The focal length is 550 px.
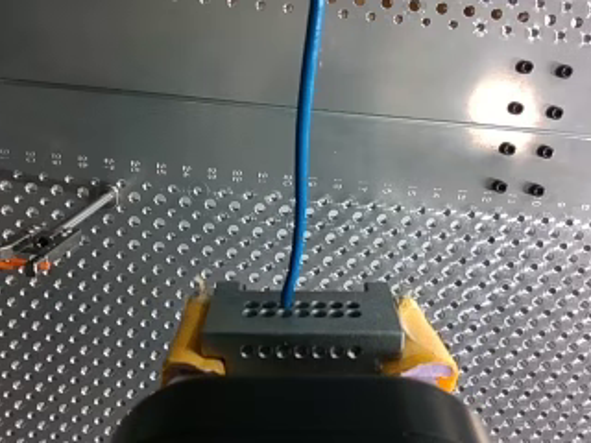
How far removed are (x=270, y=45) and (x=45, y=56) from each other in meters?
0.166

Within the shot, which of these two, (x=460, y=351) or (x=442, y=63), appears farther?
(x=460, y=351)

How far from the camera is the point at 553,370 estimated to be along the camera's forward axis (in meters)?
0.491

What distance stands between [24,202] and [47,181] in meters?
0.026

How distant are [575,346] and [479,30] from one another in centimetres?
28.2

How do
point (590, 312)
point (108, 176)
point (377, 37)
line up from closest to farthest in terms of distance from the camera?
point (377, 37) < point (108, 176) < point (590, 312)

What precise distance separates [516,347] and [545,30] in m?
0.260

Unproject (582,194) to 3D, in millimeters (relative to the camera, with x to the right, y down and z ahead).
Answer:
(229, -21, 446)

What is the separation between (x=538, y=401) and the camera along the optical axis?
1.639 ft

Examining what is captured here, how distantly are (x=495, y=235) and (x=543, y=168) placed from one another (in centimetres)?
6.3

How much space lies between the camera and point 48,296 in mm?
468

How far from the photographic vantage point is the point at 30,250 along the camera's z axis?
311 millimetres

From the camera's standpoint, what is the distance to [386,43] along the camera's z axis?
413 millimetres

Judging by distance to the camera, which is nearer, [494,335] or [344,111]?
[344,111]

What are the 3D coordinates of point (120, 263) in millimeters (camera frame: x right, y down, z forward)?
(-144, 34, 458)

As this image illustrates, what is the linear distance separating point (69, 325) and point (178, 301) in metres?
0.096

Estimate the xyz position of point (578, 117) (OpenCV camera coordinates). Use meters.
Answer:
(0.216, -0.079, 0.429)

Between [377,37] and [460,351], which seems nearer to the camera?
[377,37]

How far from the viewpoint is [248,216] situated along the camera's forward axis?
45.0cm

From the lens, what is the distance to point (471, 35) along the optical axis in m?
0.412

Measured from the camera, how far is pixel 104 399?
494 millimetres

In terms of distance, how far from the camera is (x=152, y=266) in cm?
46.0

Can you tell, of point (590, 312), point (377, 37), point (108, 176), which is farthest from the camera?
point (590, 312)
